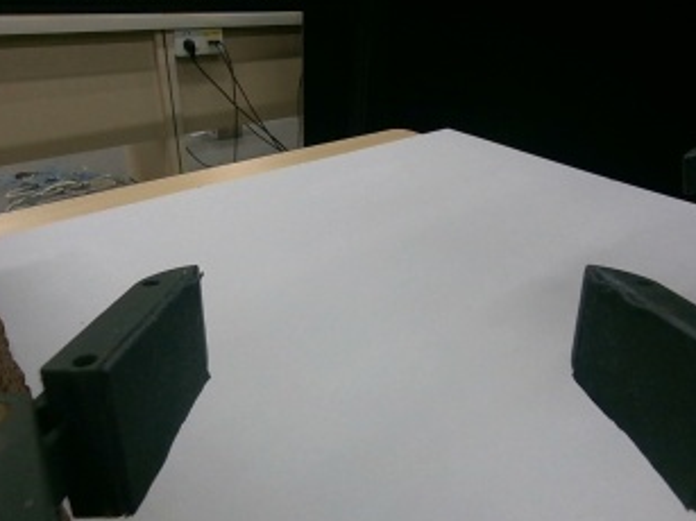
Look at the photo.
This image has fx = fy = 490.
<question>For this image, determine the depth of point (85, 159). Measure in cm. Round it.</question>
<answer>~222cm.</answer>
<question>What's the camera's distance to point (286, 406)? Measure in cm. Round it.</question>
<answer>~26cm.</answer>
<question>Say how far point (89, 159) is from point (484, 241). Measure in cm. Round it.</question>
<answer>~224cm.</answer>
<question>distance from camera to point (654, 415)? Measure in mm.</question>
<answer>~77mm.</answer>
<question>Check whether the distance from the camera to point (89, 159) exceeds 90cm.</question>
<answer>Yes.</answer>
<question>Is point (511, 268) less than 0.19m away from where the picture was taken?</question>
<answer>No.</answer>
